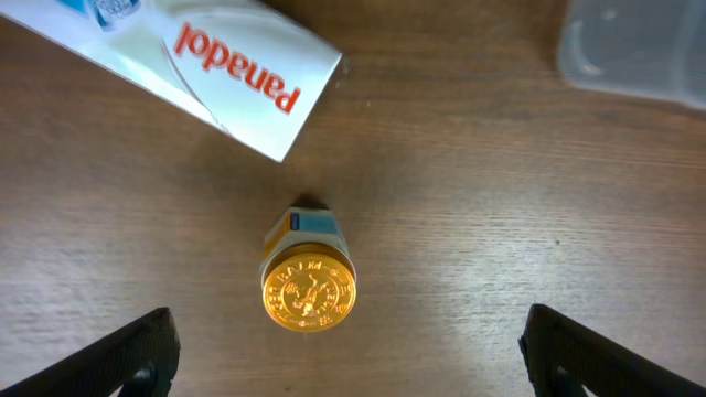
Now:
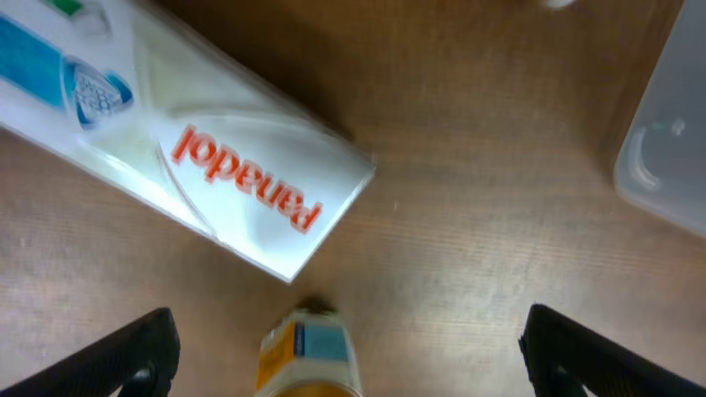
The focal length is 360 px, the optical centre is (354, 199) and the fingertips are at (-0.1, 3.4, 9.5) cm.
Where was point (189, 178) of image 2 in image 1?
[189, 69]
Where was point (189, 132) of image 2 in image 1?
[186, 29]
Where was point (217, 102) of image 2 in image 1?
[206, 2]
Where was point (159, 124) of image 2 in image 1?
[161, 22]
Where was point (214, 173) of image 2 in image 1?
[209, 64]
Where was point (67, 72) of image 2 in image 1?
out of view
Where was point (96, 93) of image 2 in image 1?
[110, 0]
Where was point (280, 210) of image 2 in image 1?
[265, 94]
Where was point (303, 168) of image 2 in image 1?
[282, 55]
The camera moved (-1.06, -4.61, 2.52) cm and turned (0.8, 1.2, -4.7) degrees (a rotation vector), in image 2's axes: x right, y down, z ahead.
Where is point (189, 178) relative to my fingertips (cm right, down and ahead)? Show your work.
Same point in image 1: (189, 69)
Lens distortion: small
With the camera's turn undone = (189, 69) rotated by (-0.8, -1.2, 4.7) degrees = (192, 60)
Disparity in y = 60 - 178 = -118 px
Pixels from centre = 60 - 199 = -139 px
Depth = (focal length * move down - pixels from centre * move ahead) / disparity = (360 * (-4.61) - (-139) * 2.52) / (-118) = (-1659.6 - (-350.28)) / (-118) = -1309.32 / (-118) = 11.1 cm
Right of the camera = (x - centre x) * depth / focal length = (189 - 354) * 11.1 / 360 = -5.1 cm
Down from the camera = (y - centre y) * depth / focal length = (178 - 199) * 11.1 / 360 = -0.6 cm
From the fingertips = (right, down, depth) - fingertips = (-5.1, -0.6, 11.1) - (-0.1, 3.4, 9.5) = (-5.0, -4.0, 1.6) cm
Between the fingers? no
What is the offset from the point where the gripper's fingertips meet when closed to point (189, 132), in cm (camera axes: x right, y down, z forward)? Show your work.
Same point in image 1: (186, 29)
Lens distortion: small
With the camera's turn undone = (186, 29) rotated by (-0.8, -1.2, 4.7) degrees = (192, 20)
Disparity in y = 20 - 132 = -112 px
Pixels from centre = 20 - 199 = -179 px
Depth = (focal length * move down - pixels from centre * move ahead) / disparity = (360 * (-4.61) - (-179) * 2.52) / (-112) = (-1659.6 - (-451.08)) / (-112) = -1208.52 / (-112) = 10.8 cm
Right of the camera = (x - centre x) * depth / focal length = (189 - 354) * 10.8 / 360 = -5.0 cm
Down from the camera = (y - centre y) * depth / focal length = (132 - 199) * 10.8 / 360 = -2.0 cm
From the fingertips = (right, down, depth) - fingertips = (-5.0, -2.0, 10.8) - (-0.1, 3.4, 9.5) = (-4.9, -5.4, 1.3) cm
Between the fingers? no
